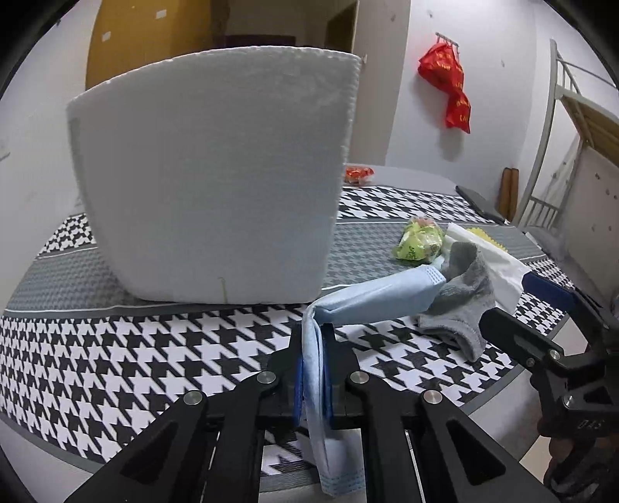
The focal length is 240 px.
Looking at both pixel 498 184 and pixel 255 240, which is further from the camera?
pixel 498 184

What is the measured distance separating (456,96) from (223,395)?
1.727 meters

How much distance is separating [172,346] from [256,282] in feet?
0.241

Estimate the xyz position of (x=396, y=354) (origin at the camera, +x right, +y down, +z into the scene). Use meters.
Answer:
(0.058, 0.058, 0.148)

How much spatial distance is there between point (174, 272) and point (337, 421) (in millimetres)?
133

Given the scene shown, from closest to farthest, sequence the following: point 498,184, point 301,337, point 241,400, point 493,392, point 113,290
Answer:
1. point 241,400
2. point 301,337
3. point 493,392
4. point 113,290
5. point 498,184

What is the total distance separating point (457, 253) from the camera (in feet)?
0.551

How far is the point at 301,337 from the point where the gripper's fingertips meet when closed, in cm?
3.2

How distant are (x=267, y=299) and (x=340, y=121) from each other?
12.2 centimetres

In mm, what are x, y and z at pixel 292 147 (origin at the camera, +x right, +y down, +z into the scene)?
(-9, -57, 102)

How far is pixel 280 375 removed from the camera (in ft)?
0.256

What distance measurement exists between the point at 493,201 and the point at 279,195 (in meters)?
2.467

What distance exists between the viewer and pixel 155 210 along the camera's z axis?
11.0cm

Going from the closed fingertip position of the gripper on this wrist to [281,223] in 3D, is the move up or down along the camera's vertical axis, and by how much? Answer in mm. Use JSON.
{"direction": "up", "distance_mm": 60}

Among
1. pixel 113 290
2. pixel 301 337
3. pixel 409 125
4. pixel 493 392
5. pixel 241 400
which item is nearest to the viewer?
pixel 241 400

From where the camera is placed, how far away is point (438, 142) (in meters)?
1.262

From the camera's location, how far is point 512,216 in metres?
1.668

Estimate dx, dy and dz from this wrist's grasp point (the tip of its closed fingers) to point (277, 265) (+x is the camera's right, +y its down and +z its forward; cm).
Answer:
(-2.1, -3.7, 1.5)

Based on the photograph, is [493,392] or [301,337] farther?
[493,392]

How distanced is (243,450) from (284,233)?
10.8 cm

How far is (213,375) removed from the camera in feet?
0.409

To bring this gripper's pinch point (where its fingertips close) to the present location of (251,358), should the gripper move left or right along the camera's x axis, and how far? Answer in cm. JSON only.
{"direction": "left", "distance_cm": 3.7}

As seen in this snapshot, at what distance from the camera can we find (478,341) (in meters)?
0.142

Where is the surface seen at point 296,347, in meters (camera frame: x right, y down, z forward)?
(-0.006, 0.032, 0.094)

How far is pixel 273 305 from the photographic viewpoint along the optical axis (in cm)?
17.3

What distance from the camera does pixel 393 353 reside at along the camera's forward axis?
0.490 ft

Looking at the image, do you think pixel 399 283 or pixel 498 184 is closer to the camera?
pixel 399 283
